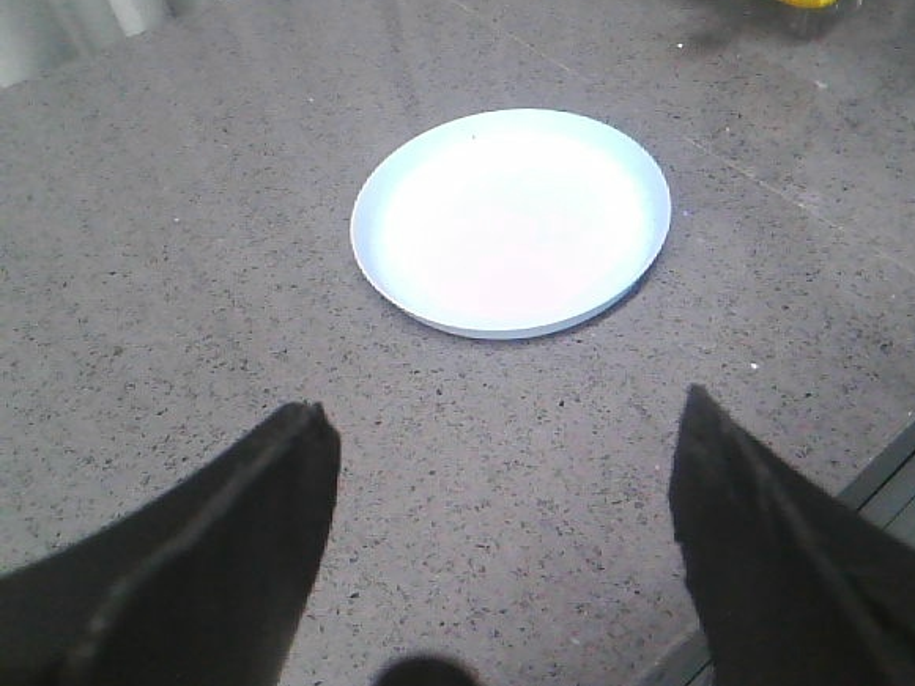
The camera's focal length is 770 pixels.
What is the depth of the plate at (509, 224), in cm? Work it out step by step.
Real span: about 18.1 cm
Edges: (351, 224), (670, 224)
Span in the image = 670 - 351 = 319 px
Distance = focal length * real span / span in the image = 770 * 18.1 / 319 = 43.7 cm
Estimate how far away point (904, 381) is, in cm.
36.6
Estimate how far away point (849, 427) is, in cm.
35.3
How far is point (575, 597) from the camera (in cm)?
31.4
